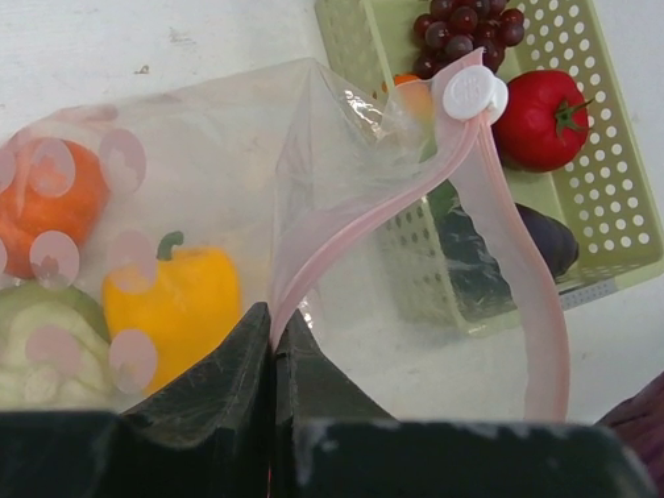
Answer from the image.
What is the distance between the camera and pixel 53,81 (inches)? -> 14.6 in
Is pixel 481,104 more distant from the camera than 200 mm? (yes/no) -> no
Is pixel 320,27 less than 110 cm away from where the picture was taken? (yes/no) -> yes
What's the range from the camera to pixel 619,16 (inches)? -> 24.0 in
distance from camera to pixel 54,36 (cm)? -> 37.5 cm
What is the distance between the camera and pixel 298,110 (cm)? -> 42.9 cm
